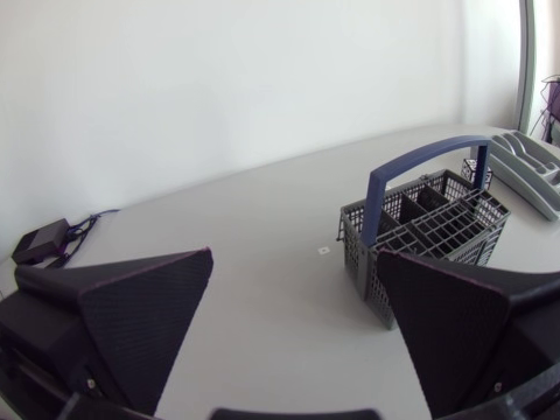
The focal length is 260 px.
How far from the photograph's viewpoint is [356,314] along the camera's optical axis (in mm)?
346

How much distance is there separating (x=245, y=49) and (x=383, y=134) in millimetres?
524

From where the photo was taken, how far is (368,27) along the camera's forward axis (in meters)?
0.608

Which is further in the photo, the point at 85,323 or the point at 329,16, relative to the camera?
the point at 329,16

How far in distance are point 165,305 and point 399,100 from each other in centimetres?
90.7

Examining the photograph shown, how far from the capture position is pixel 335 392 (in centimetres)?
26.1

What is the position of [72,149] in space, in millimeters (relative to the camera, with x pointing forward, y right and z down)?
(570, -595, -156)

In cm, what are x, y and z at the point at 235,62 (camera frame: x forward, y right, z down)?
(59.1, -11.9, -37.2)

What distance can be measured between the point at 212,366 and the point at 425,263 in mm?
339

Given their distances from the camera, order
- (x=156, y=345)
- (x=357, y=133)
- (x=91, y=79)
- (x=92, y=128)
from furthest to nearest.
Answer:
1. (x=357, y=133)
2. (x=92, y=128)
3. (x=91, y=79)
4. (x=156, y=345)

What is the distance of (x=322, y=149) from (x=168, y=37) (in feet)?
1.798

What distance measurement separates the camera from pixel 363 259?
0.310m

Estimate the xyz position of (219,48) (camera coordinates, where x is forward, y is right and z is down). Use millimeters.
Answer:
(560, -156, -399)

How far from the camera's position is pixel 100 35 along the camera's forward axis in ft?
1.438

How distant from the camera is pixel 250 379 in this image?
0.293 metres

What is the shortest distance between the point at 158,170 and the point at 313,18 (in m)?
0.603

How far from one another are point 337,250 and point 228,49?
538 millimetres

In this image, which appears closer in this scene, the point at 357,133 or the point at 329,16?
the point at 329,16

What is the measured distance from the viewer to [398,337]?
11.81 inches

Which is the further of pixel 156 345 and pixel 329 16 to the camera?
pixel 329 16

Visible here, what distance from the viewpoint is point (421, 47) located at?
0.674m

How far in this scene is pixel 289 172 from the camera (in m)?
0.704

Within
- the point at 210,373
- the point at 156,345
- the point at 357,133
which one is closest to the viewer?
the point at 156,345
